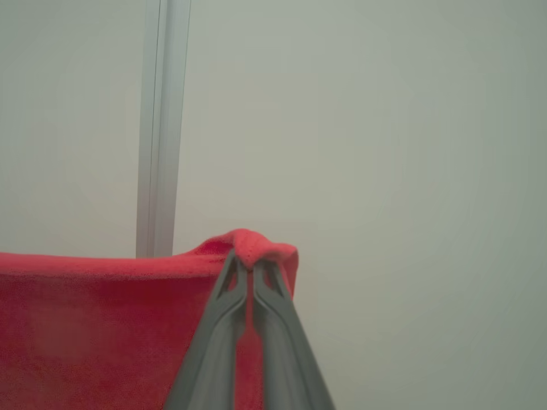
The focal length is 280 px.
Operator: Distance of the point at (3, 119) from the lens?
a: 598 millimeters
b: 406 millimeters
c: 276 millimeters
Robot: b: 406 millimeters
Operator: What depth would a depth sensor at the camera report for the point at (463, 356)?
a: 983 millimeters
b: 201 millimeters
c: 341 millimeters
d: 579 millimeters
Robot: c: 341 millimeters
Operator: What's the camera depth reading for the point at (475, 202)?
a: 222 millimeters
b: 369 millimeters
Robot: b: 369 millimeters
Operator: does the point at (13, 86) sit further than 700 millimeters away from the lens
a: Yes
b: No
Robot: b: No
